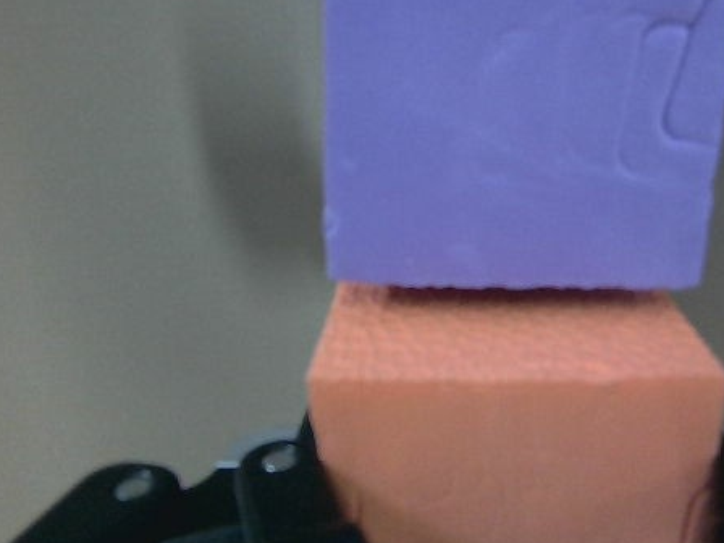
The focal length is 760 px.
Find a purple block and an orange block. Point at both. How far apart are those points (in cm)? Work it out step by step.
Purple block: pixel (532, 16), depth ≈ 10.4 cm
Orange block: pixel (517, 440), depth ≈ 10.6 cm
Offset in the image plane ≈ 5.9 cm
Depth offset = 10.6 - 10.4 = 0.2 cm
Total distance = √(offset in the image plane² + depth offset²) = √(5.9² + 0.2²) = 5.9 cm
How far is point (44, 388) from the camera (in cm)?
19.1
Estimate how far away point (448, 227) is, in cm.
11.2
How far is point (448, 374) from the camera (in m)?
0.105
